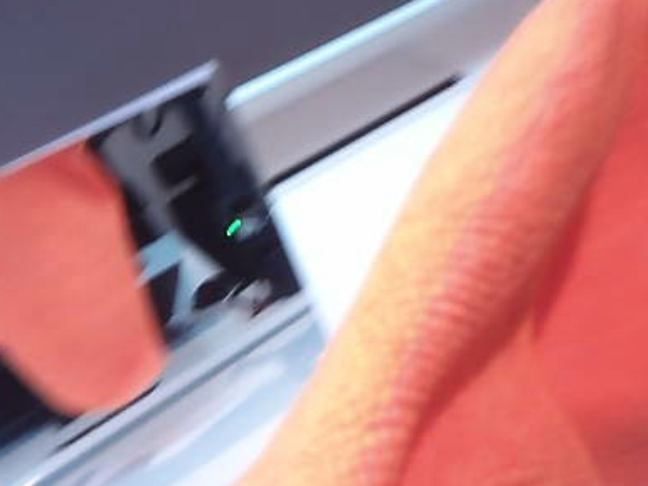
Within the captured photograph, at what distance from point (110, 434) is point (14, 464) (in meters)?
0.05

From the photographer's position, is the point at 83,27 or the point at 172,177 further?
the point at 83,27

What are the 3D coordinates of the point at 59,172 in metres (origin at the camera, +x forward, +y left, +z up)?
(0.347, 0.117, 0.031)

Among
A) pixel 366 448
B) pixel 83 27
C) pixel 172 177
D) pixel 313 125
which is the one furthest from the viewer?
pixel 313 125

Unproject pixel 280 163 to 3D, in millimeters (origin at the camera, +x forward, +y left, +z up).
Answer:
(704, 40, 72)

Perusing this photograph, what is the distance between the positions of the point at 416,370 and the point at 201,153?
0.31m

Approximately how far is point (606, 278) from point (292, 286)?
32.2 cm

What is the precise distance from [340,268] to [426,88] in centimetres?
27.5

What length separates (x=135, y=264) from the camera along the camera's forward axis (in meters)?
0.38

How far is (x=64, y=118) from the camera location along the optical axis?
656 mm

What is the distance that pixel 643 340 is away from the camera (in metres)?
0.12

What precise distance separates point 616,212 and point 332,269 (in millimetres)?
471

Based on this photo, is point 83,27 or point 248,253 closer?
point 248,253

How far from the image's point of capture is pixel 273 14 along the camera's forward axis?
74.5 centimetres

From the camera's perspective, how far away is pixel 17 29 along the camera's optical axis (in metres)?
0.60

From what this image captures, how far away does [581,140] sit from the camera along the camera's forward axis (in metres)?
0.10

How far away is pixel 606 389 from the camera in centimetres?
11.8

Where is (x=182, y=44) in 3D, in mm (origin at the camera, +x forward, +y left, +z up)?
(695, 124, 174)

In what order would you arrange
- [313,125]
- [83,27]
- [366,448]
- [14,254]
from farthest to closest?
[313,125]
[83,27]
[14,254]
[366,448]

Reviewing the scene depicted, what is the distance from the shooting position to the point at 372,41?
86.4 centimetres

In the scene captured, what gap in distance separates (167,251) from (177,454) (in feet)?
0.38

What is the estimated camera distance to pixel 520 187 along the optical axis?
97 mm

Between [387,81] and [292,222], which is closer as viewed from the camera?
[292,222]
